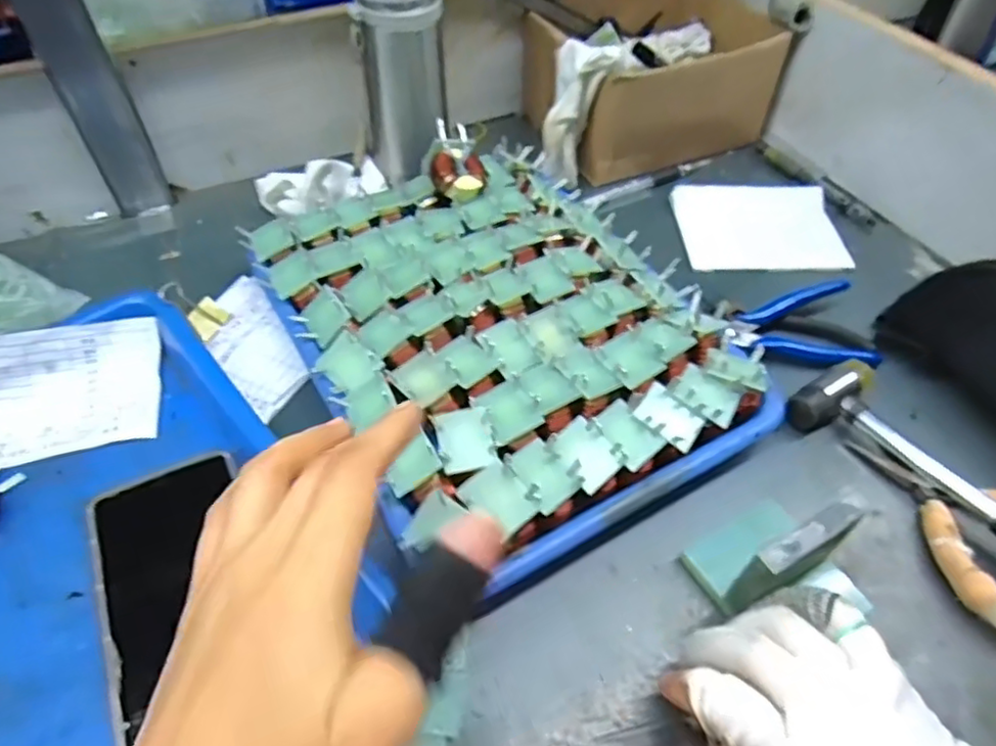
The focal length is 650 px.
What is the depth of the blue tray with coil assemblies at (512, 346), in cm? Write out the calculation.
Endpoints: (413, 176), (617, 525)
Real size: about 27.0 cm
Apparent size = sqrt((617 - 413)^2 + (525 - 176)^2) = 404 px
Depth = focal length * real size / apparent size = 650 * 27.0 / 404 = 43.4 cm
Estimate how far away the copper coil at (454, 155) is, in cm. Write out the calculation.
Endpoints: (457, 123), (457, 202)
Real size: about 5.9 cm
Apparent size = 202 - 123 = 79 px
Depth = focal length * real size / apparent size = 650 * 5.9 / 79 = 48.5 cm
